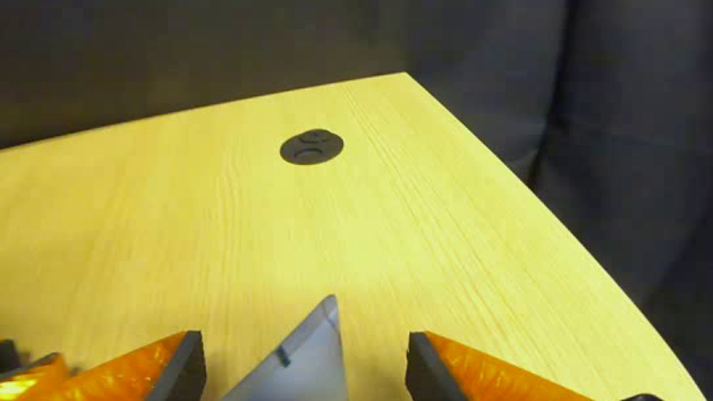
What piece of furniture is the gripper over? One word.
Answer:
Table
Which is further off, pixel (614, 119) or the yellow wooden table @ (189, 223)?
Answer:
pixel (614, 119)
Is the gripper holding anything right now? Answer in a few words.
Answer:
Nothing that I can see
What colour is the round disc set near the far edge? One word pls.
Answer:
Black
